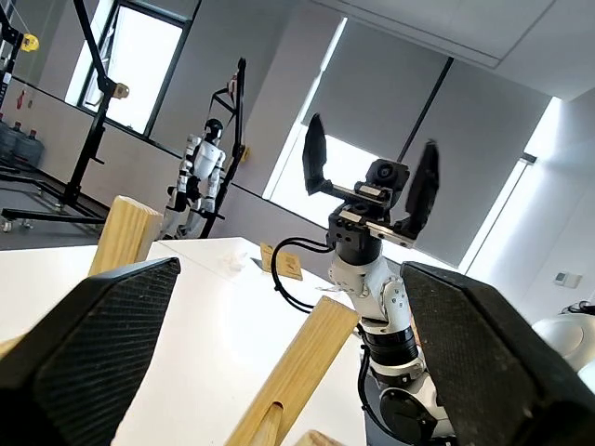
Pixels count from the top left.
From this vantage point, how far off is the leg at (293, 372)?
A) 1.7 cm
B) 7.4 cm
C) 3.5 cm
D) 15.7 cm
D
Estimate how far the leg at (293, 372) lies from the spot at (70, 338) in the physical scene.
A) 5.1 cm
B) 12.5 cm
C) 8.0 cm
B
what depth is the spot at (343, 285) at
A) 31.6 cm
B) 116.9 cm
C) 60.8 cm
A
